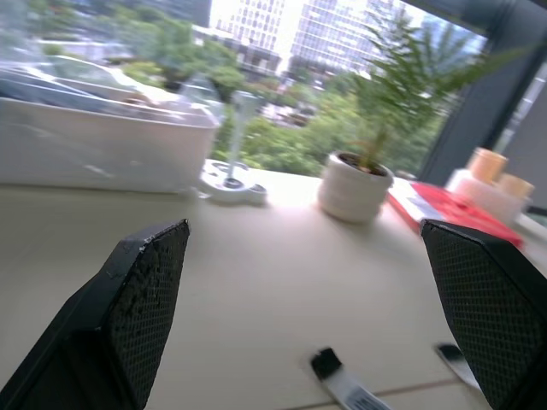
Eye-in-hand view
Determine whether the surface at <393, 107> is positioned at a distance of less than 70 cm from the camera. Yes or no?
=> yes
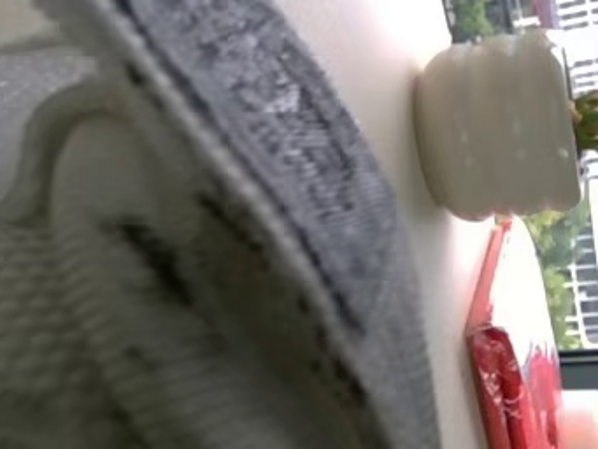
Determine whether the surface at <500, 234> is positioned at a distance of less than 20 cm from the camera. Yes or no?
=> no
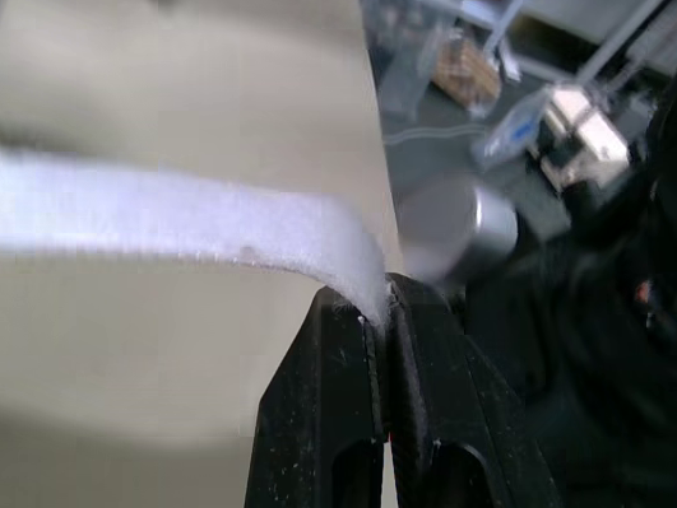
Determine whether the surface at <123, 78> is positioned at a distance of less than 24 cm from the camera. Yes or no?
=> yes
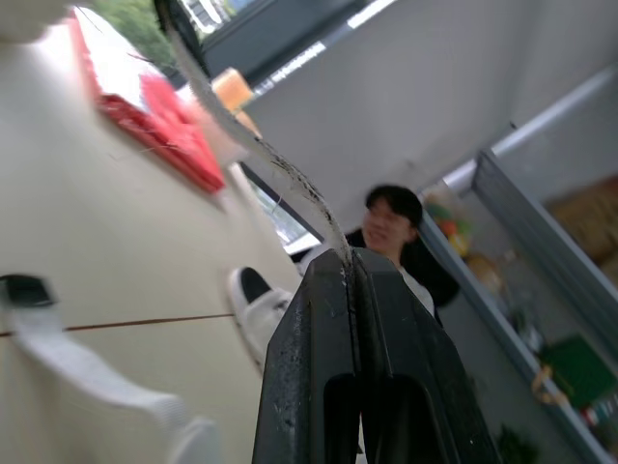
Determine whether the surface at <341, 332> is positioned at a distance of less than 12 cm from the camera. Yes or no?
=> yes
